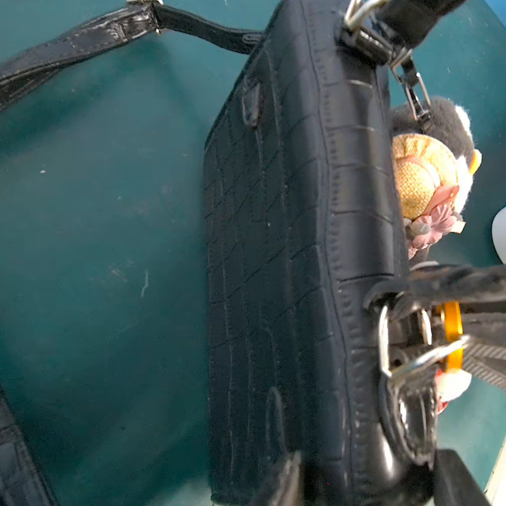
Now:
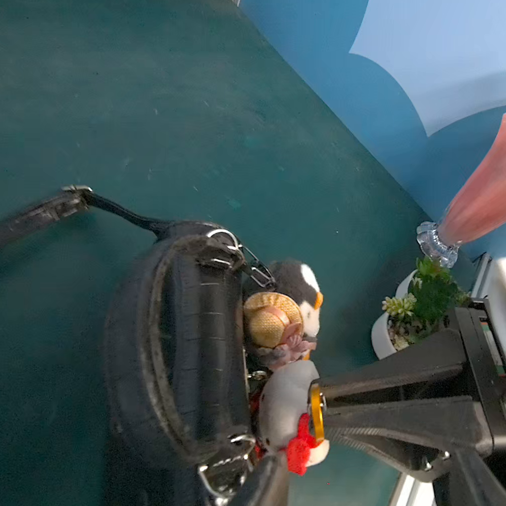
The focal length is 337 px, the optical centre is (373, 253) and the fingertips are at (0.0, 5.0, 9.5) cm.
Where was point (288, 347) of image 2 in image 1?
[432, 222]
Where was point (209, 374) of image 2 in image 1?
[372, 222]
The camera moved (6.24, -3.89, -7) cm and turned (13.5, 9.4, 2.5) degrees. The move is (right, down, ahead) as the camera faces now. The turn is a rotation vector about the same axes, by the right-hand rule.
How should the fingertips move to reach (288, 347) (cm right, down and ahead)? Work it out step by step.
Match in image 1: (432, 222)
Lens distortion: small
Corrected for the turn = (432, 222) rotated by (-13.5, -9.4, -2.5) degrees = (376, 301)
Shift in x = 376 − 288 = 88 px
Pixels from centre = 376 − 373 = 3 px
Depth = (focal length × move right − pixels from centre × move ahead) ÷ shift = (337 × 6.24 − 3 × (-7)) ÷ 88 = (2102.88 − (-21)) ÷ 88 = 2123.88 ÷ 88 = 24.1 cm
Right of the camera ≈ -6.0 cm
Down from the camera ≈ 6.3 cm
From the fingertips = (right, down, depth) − fingertips = (-6.0, 6.3, 24.1) − (0.0, 5.0, 9.5) = (-6.0, 1.3, 14.6) cm
Between the fingers? no
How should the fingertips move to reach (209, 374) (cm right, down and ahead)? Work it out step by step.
Match in image 1: (372, 222)
Lens distortion: small
Corrected for the turn = (372, 222) rotated by (-13.5, -9.4, -2.5) degrees = (316, 303)
Shift in x = 316 − 209 = 107 px
Pixels from centre = 316 − 373 = -57 px
Depth = (focal length × move right − pixels from centre × move ahead) ÷ shift = (337 × 6.24 − (-57) × (-7)) ÷ 107 = (2102.88 − 399) ÷ 107 = 1703.88 ÷ 107 = 15.9 cm
Right of the camera ≈ -7.7 cm
Down from the camera ≈ 5.3 cm
From the fingertips = (right, down, depth) − fingertips = (-7.7, 5.3, 15.9) − (0.0, 5.0, 9.5) = (-7.7, 0.3, 6.4) cm
Between the fingers? no
